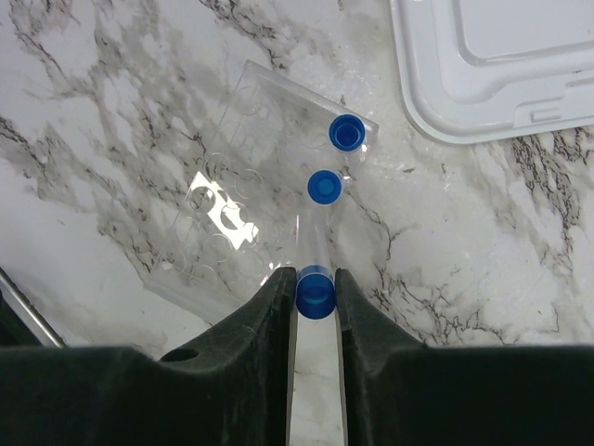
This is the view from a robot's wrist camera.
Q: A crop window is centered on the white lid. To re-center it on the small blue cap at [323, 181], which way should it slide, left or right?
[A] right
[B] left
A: B
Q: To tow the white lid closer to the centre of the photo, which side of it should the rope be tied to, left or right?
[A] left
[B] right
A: A
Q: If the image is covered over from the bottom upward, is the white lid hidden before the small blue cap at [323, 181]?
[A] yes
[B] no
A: B
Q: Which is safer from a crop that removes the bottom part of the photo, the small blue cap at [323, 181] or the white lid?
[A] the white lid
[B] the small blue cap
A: A
